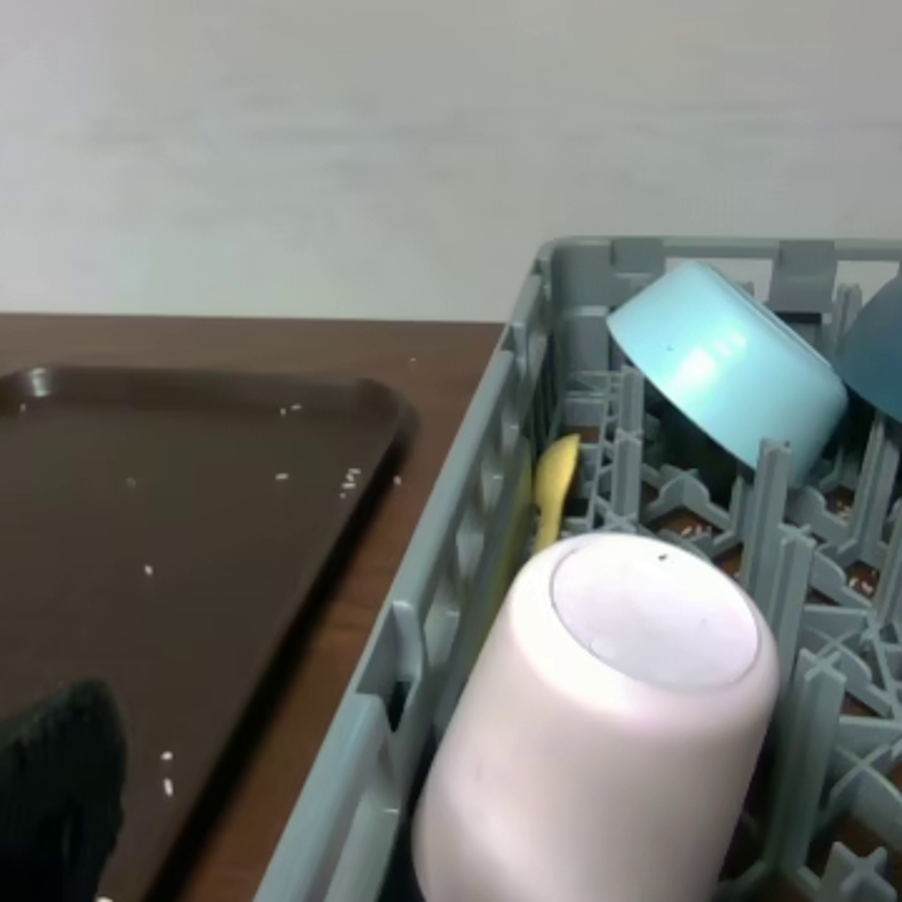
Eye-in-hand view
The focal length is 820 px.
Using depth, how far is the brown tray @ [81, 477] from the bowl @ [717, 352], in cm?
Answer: 35.3
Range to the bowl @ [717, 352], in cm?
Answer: 33.3
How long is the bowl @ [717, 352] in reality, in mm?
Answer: 102
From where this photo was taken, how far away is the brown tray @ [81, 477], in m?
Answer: 0.457
